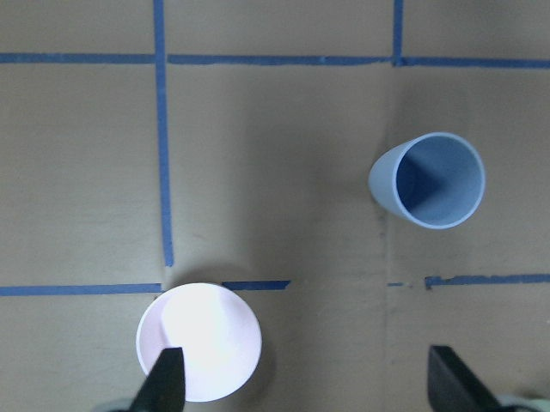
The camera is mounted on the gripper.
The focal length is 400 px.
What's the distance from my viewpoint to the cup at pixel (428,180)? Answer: The depth is 403 mm.
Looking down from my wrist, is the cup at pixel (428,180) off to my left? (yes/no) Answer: no
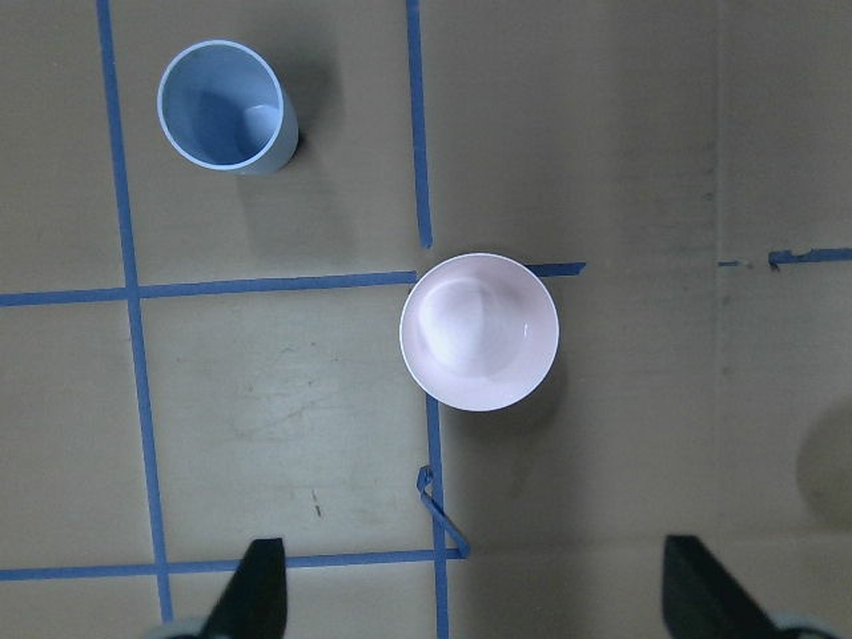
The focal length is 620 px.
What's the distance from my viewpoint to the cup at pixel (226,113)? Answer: The depth is 471 mm.
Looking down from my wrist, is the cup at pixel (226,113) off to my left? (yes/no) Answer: yes
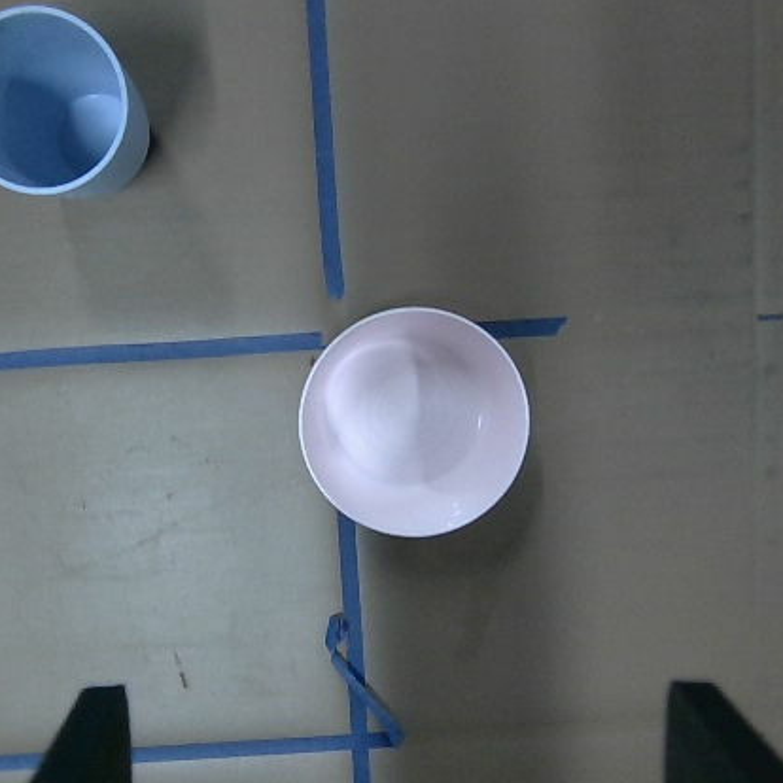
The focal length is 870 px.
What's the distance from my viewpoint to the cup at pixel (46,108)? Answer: The depth is 463 mm.
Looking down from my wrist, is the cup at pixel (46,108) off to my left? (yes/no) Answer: yes
